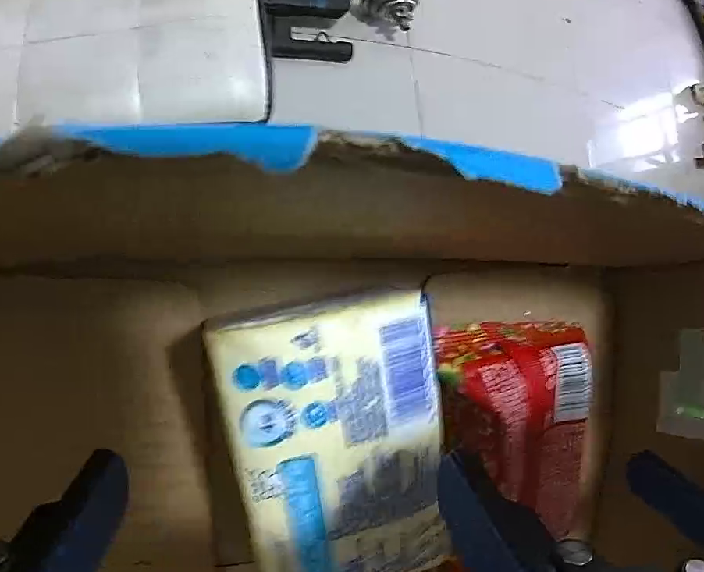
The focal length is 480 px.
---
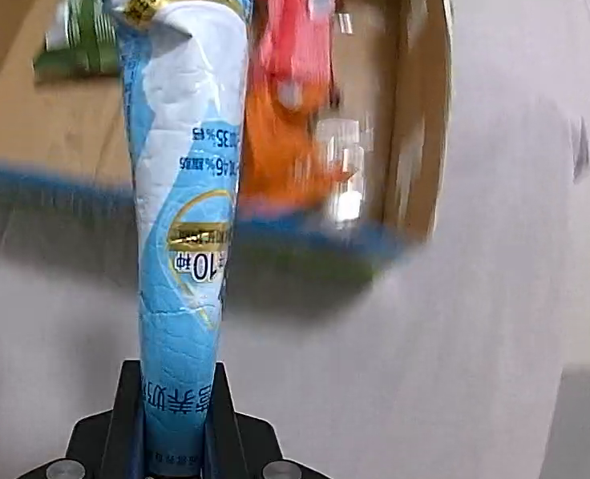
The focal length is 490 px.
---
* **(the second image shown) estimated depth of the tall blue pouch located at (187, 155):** 9 cm
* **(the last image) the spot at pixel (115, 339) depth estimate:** 28 cm
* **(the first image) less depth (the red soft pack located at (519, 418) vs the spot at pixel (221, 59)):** the red soft pack located at (519, 418)
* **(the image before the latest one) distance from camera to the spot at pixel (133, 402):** 15 cm
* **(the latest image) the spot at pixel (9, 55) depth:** 33 cm
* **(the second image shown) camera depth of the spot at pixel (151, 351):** 9 cm
